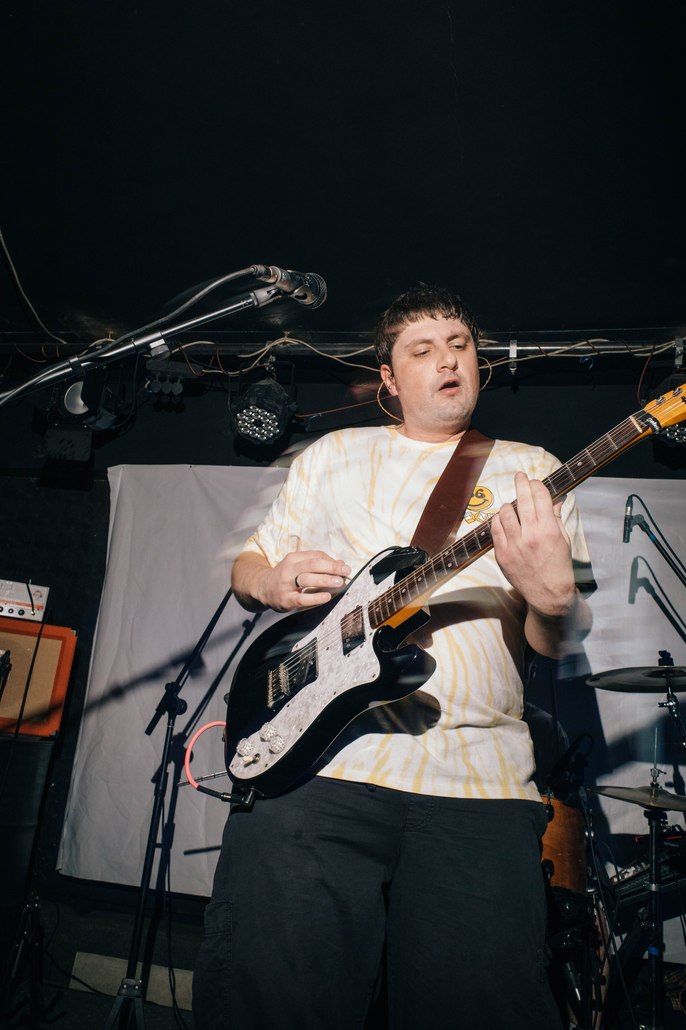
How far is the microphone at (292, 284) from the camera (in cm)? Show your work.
Edges: (252, 272), (326, 285)
Actual span across the line of sight ~ 9.9 cm
Span in pixels = sqrt((326 - 252)**2 + (285 - 272)**2) = 75 px
Focal length ~ 800 px
Distance from the camera = focal length * actual span / span in pixels = 800 * 9.9 / 75 = 105.6 cm
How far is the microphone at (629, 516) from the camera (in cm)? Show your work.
Edges: (631, 495), (627, 542)
Actual span across the line of sight ~ 14.7 cm
Span in pixels = sqrt((631 - 627)**2 + (542 - 495)**2) = 47 px
Distance from the camera = focal length * actual span / span in pixels = 800 * 14.7 / 47 = 250.2 cm
